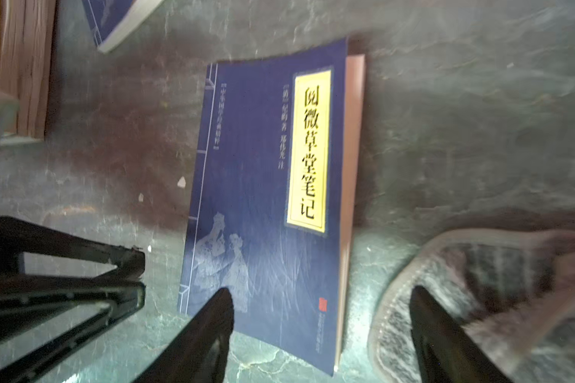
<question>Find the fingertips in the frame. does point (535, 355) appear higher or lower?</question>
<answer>Lower.</answer>
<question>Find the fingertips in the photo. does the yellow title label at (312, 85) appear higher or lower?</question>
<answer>Higher.</answer>
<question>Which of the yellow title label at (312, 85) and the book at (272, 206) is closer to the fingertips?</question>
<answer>The book.</answer>
